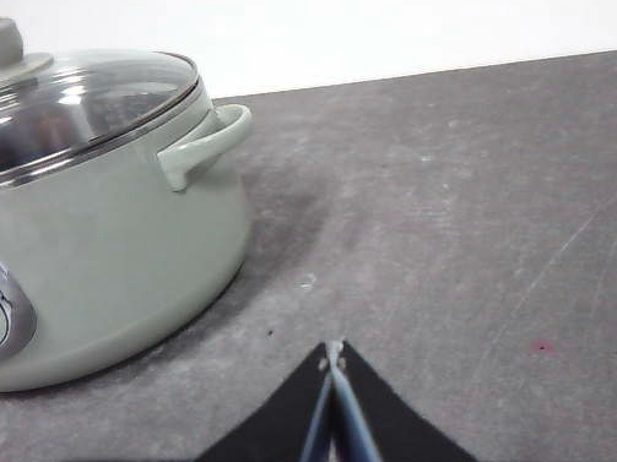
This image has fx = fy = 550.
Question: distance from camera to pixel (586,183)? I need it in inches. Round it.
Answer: around 16 inches

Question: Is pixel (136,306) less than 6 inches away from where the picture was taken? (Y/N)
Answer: N

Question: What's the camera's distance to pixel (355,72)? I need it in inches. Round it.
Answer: around 31 inches

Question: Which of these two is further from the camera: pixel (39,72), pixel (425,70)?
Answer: pixel (425,70)

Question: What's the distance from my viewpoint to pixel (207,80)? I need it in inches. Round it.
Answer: around 33 inches

